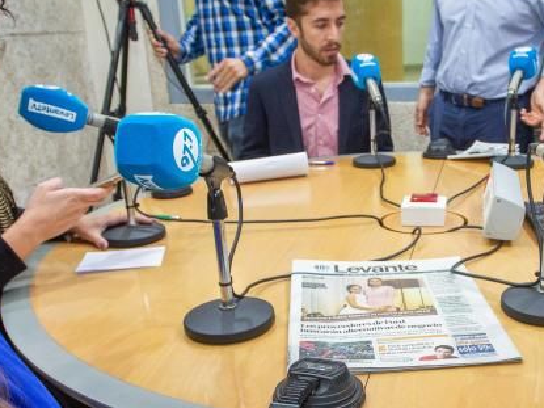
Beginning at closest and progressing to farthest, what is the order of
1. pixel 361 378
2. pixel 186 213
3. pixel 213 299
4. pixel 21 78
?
pixel 361 378 < pixel 213 299 < pixel 186 213 < pixel 21 78

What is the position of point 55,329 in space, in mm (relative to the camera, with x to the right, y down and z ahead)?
(-345, 208, 1144)

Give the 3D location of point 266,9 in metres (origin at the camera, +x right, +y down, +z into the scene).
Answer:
(-0.01, -0.87, 3.22)

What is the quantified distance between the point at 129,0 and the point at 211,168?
8.10 feet

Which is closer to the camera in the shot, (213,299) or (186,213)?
(213,299)

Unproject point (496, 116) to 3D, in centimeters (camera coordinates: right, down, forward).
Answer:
(89, -35, 263)

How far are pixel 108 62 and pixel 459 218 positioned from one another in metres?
2.98

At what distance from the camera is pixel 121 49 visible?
135 inches

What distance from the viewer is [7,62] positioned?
3.28 m

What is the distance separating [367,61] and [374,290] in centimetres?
101

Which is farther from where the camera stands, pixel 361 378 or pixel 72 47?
pixel 72 47

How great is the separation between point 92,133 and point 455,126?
2170 millimetres

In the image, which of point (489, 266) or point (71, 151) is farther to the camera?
point (71, 151)

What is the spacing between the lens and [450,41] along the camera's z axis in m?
2.81

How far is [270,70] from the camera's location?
255 cm

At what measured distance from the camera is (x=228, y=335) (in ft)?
3.31

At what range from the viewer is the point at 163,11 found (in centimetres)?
398

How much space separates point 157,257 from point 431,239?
1.88ft

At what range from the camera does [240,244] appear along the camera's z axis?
1.46m

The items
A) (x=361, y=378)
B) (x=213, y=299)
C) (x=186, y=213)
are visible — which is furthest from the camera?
(x=186, y=213)

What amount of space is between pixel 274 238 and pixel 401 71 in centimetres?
266

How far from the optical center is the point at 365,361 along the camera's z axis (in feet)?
3.01

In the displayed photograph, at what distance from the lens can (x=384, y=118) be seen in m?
2.06
